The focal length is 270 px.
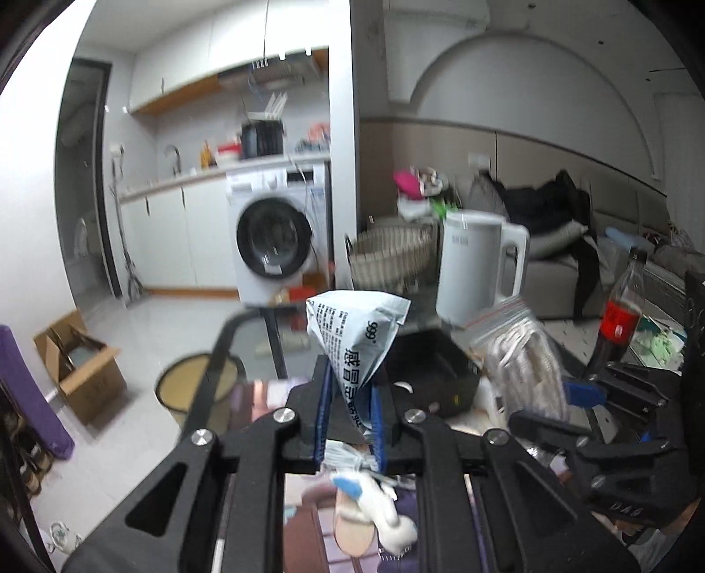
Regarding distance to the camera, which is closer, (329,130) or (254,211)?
(254,211)

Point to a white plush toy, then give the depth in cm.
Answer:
(383, 516), 17.4 cm

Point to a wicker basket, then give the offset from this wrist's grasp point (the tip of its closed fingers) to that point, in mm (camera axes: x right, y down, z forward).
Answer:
(387, 260), offset (169, -181, 1080)

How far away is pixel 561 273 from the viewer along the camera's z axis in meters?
1.190

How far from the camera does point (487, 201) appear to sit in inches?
48.70

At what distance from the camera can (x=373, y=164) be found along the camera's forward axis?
1.787m

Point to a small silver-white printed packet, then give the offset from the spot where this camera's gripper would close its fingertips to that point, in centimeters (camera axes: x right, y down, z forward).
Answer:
(354, 340), offset (0.2, -1.8, -3.4)

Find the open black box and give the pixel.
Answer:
[436, 375]

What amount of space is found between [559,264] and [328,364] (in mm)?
1632

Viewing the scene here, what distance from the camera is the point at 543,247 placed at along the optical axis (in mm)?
1203

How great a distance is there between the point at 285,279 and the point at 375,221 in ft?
2.066

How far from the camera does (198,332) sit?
1373mm

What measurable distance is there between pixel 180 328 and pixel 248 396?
1371 millimetres

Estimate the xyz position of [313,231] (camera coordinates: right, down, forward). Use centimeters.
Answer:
(-19.9, -33.1, 142.4)

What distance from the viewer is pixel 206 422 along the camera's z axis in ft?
1.002

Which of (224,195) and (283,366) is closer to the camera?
(283,366)

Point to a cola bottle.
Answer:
(619, 318)

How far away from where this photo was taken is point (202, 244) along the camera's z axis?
5.310ft

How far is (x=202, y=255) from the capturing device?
5.418ft

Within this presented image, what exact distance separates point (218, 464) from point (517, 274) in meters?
0.535

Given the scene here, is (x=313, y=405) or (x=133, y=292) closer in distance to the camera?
(x=313, y=405)

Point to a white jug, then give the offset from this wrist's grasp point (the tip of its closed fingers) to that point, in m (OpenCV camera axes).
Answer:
(478, 265), offset (0.246, -0.089, 0.348)

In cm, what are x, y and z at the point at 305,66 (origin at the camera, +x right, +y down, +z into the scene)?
(-30.7, -153.1, 133.6)
